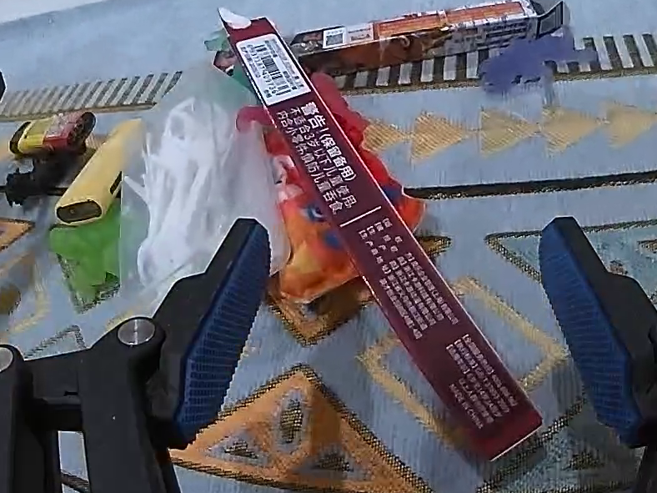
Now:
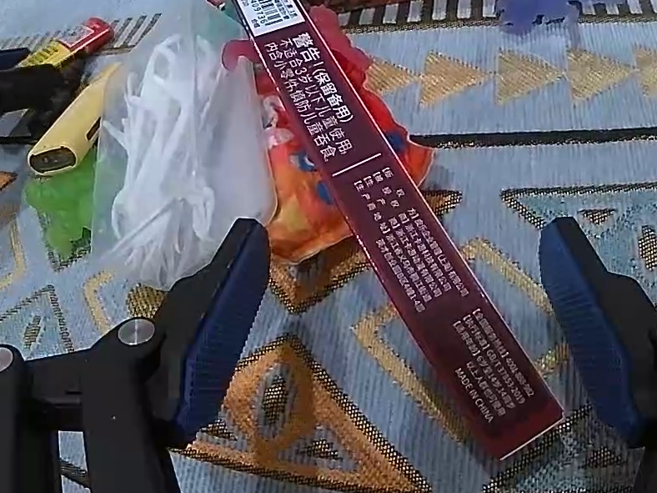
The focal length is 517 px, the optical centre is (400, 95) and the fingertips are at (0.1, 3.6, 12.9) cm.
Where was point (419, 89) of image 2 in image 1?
[410, 146]
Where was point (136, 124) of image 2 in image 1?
[157, 181]
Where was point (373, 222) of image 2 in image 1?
[376, 264]
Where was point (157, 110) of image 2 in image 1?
[176, 169]
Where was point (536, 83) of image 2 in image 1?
[515, 138]
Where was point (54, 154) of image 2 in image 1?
[80, 206]
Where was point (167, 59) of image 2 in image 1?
[183, 122]
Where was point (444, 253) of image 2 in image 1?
[437, 288]
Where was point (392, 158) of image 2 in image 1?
[390, 209]
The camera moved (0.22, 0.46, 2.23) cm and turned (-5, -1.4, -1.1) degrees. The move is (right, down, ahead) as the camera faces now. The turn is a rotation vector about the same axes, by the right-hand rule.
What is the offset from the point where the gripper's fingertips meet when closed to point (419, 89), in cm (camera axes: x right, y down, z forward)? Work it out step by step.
Match in image 1: (410, 146)
Lens distortion: small
With the camera's turn undone = (410, 146) rotated by (5, 1.4, 1.1) degrees = (422, 101)
Shift in y = 101 - 89 = 12 px
Pixels from centre = 101 - 95 = 6 px
Depth = (focal length × move down - pixels from centre × move ahead) / shift = (517 × 0.46 - 6 × 2.23) / 12 = (237.82 - 13.38) / 12 = 224.44 / 12 = 18.7 cm
Right of the camera = (x - centre x) × depth / focal length = (419 - 400) × 18.7 / 517 = 0.7 cm
Down from the camera = (y - centre y) × depth / focal length = (89 - 95) × 18.7 / 517 = -0.2 cm
From the fingertips = (right, down, depth) - fingertips = (0.7, -0.2, 18.7) - (0.1, 3.6, 12.9) = (0.6, -3.8, 5.8) cm
Would the fingertips close on that exact spot? no
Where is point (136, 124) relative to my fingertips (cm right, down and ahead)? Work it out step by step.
Match in image 1: (157, 181)
Lens distortion: too large to triangulate
Depth by eye ≈ 15.9 cm
Right of the camera ≈ -9.0 cm
Down from the camera ≈ 1.0 cm
From the fingertips = (right, down, depth) - fingertips = (-9.0, 1.0, 15.9) - (0.1, 3.6, 12.9) = (-9.1, -2.6, 3.0) cm
Would the fingertips close on that exact spot? no
